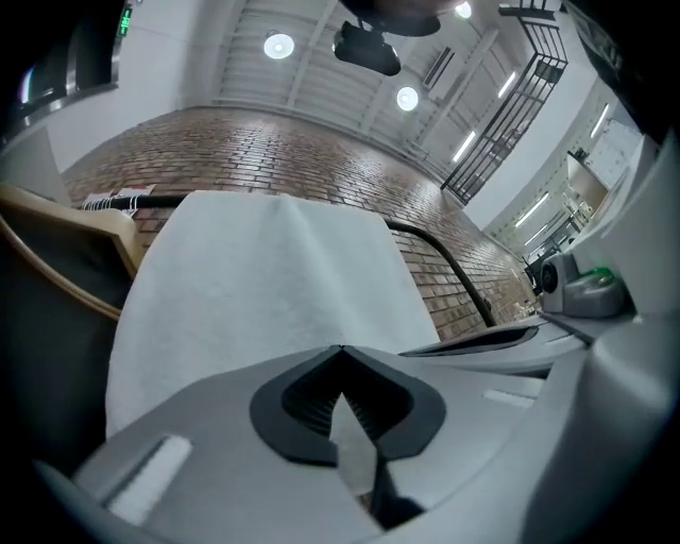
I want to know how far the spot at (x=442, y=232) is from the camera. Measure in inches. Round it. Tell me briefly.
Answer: The spot at (x=442, y=232) appears at a camera distance of 49 inches.
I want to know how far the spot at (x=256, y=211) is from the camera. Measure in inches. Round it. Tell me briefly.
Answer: The spot at (x=256, y=211) appears at a camera distance of 9 inches.
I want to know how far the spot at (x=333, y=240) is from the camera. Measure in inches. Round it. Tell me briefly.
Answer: The spot at (x=333, y=240) appears at a camera distance of 10 inches.
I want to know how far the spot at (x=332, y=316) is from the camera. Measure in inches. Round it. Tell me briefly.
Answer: The spot at (x=332, y=316) appears at a camera distance of 7 inches.
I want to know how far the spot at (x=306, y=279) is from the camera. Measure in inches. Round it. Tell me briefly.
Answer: The spot at (x=306, y=279) appears at a camera distance of 7 inches.
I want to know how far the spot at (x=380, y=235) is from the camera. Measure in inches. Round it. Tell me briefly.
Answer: The spot at (x=380, y=235) appears at a camera distance of 12 inches.
